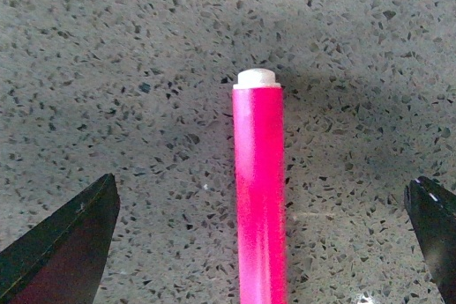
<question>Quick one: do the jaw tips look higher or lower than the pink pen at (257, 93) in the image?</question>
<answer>Lower.</answer>
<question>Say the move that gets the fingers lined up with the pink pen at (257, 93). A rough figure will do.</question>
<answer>Right by 0cm, then up by 2cm.</answer>
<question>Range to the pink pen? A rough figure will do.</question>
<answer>About 10cm.</answer>
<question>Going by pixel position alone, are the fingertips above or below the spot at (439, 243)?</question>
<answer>Above.</answer>
